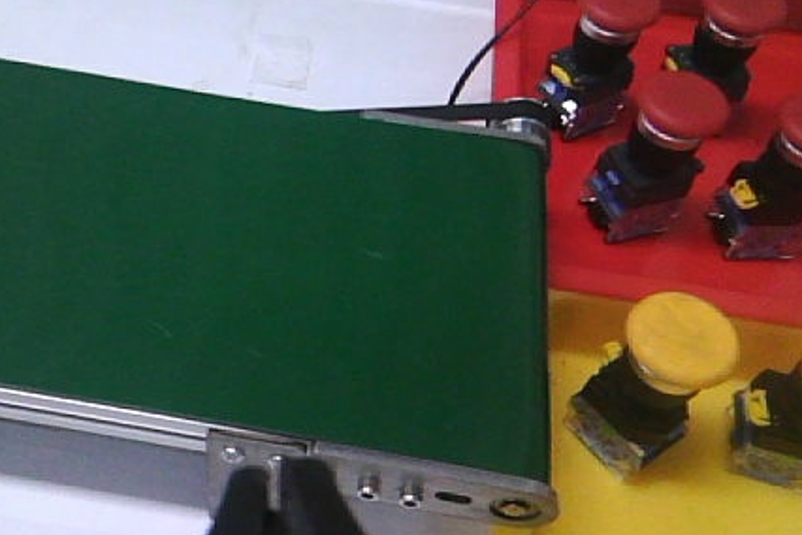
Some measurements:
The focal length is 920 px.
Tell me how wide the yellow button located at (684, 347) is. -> About 36 millimeters.
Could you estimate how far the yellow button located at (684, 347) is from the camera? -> Around 314 millimeters.
